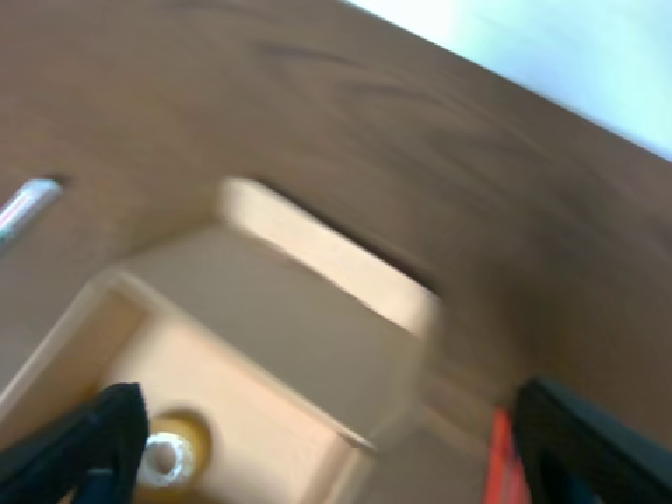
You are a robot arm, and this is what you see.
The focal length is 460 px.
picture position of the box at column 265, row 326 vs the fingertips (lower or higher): higher
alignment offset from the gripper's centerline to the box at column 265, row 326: left by 0.043 metres; down by 0.101 metres
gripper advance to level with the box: 0.181 metres
